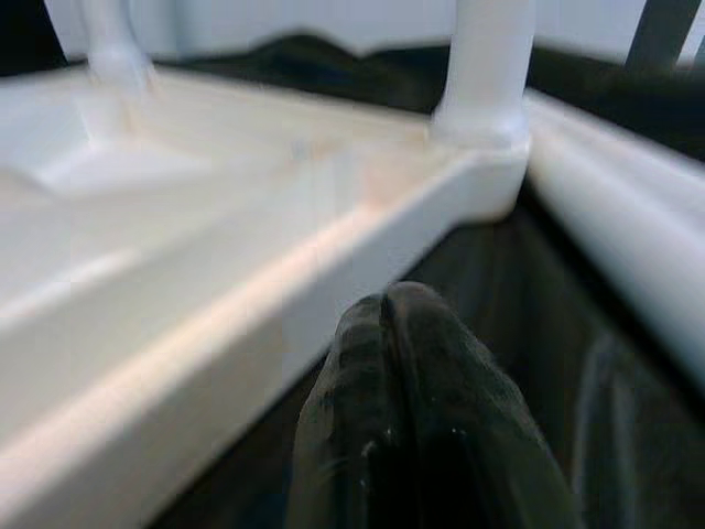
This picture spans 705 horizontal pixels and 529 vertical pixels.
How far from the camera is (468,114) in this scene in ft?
0.736

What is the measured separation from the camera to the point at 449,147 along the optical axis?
9.03 inches

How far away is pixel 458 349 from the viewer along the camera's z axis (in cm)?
6.8

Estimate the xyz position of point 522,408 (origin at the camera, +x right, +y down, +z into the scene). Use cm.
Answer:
(2.4, 2.1, 6.2)

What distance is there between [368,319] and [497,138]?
0.176 meters

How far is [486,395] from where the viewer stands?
6.1 centimetres

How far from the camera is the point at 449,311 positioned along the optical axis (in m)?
0.080

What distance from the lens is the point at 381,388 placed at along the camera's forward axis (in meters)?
0.064

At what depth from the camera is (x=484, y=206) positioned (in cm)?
23.2

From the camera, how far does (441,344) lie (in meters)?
0.068

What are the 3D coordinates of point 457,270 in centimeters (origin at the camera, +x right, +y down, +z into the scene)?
(4.8, 0.5, 20.2)

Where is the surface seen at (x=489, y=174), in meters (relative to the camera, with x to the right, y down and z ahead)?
(0.069, -0.043, 0.223)

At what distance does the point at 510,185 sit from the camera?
0.754 feet
